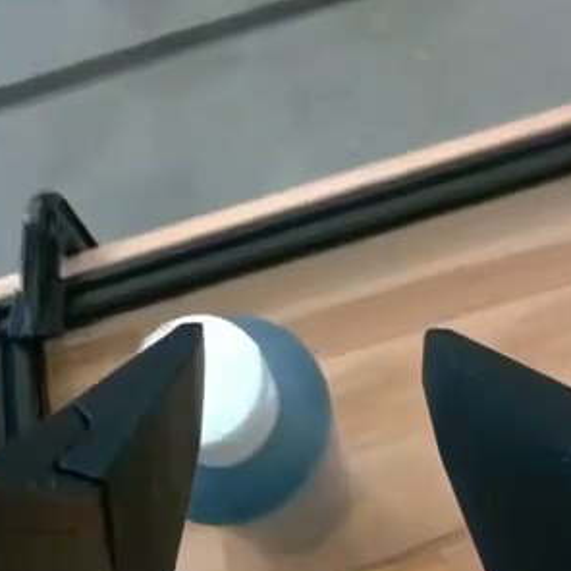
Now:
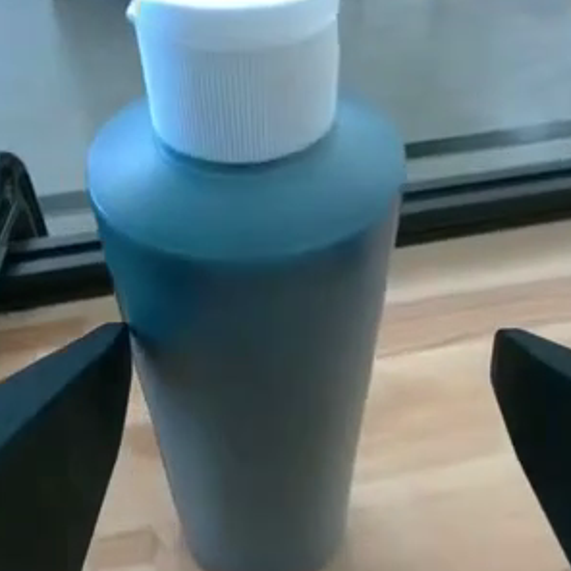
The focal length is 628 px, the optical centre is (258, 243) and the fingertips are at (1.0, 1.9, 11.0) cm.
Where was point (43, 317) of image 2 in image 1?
[104, 330]
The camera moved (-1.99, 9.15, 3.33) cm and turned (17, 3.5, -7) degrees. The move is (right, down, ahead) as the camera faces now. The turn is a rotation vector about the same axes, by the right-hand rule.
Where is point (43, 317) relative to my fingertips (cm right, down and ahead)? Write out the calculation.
Match in image 1: (104, 330)
Lens distortion: small
With the camera's turn undone = (104, 330) rotated by (-17, -3.5, 7) degrees = (24, 512)
Disparity in y = 512 - 317 = 195 px
Pixels from centre = 512 - 243 = 269 px
Depth = (focal length × move down - pixels from centre × move ahead) / disparity = (628 × 9.15 - 269 × 3.33) / 195 = (5746.2 - 895.77) / 195 = 4850.43 / 195 = 24.9 cm
Right of the camera = (x - centre x) × depth / focal length = (43 - 258) × 24.9 / 628 = -8.5 cm
Down from the camera = (y - centre y) × depth / focal length = (317 - 243) × 24.9 / 628 = 2.9 cm
Offset = (right, down, depth) - fingertips = (-8.5, 2.9, 24.9) - (1.0, 1.9, 11.0) = (-9.5, 1.0, 13.9) cm
Between the fingers? no
